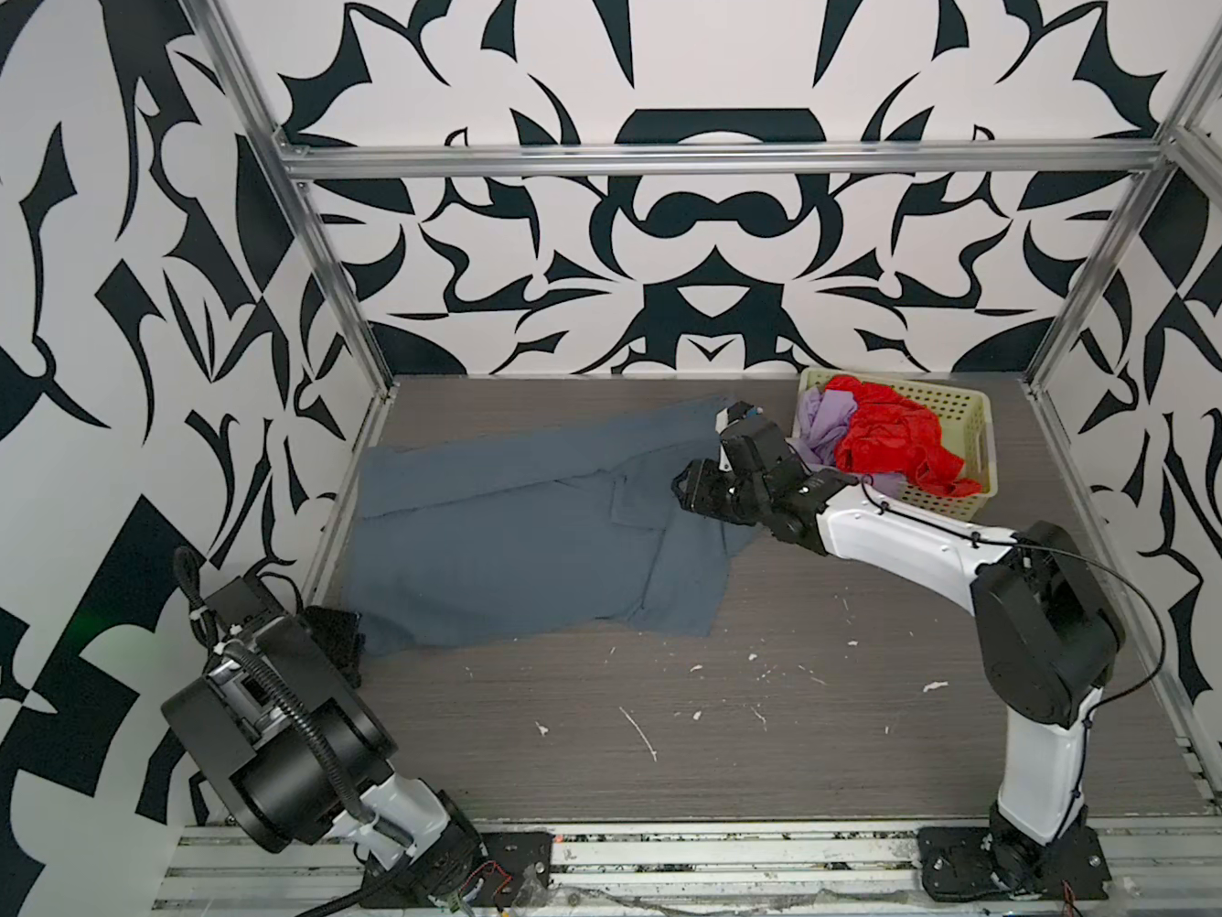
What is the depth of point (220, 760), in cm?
44.1
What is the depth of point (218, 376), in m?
0.85
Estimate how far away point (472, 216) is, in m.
1.03
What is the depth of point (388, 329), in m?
1.19
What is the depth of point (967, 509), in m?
1.01
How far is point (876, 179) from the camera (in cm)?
100.0
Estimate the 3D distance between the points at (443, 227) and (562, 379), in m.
0.32
